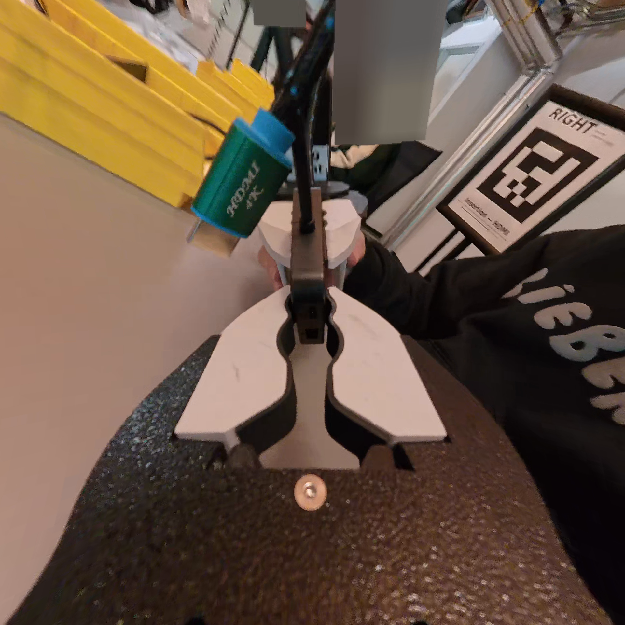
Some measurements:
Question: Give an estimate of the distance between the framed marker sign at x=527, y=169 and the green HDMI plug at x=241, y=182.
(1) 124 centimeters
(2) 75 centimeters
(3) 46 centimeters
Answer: (2)

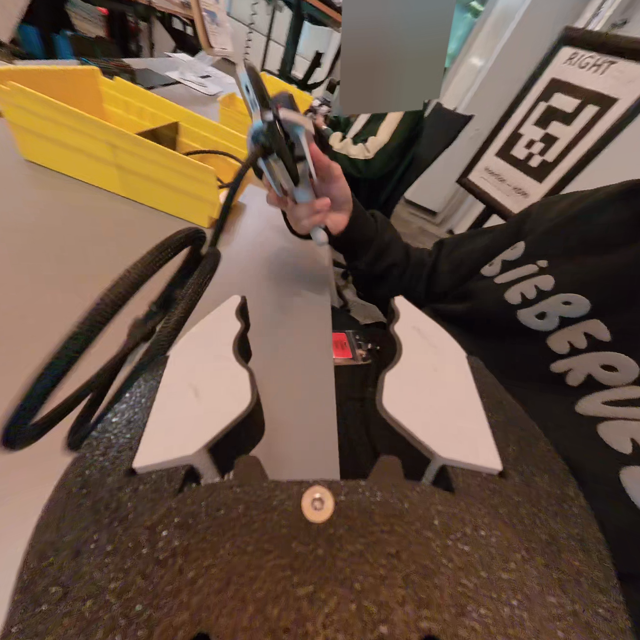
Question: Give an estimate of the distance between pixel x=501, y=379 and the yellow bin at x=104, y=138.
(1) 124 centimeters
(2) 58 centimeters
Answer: (2)

